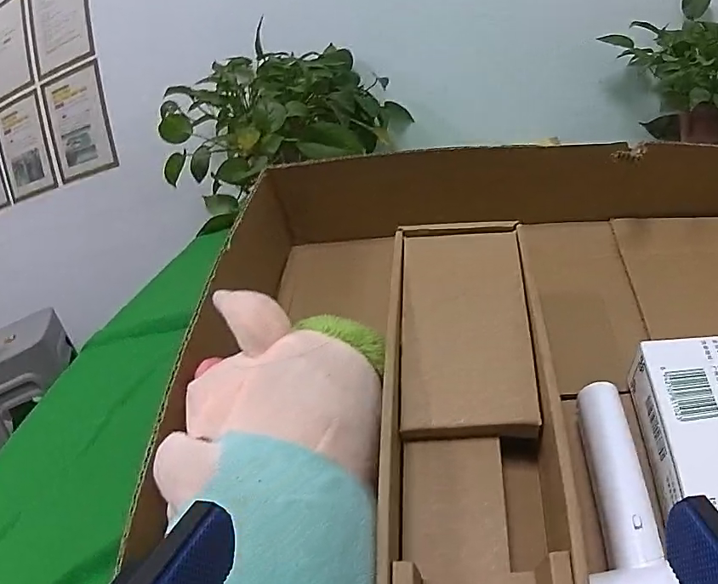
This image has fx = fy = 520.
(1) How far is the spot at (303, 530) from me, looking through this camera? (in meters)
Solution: 0.171
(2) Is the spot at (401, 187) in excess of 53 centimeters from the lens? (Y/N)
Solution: N
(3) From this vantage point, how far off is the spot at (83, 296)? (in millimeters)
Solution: 1536
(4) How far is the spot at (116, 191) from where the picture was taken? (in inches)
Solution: 53.7
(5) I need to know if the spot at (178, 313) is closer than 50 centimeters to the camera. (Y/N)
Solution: N
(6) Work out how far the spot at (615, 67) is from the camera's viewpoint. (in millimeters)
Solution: 1013
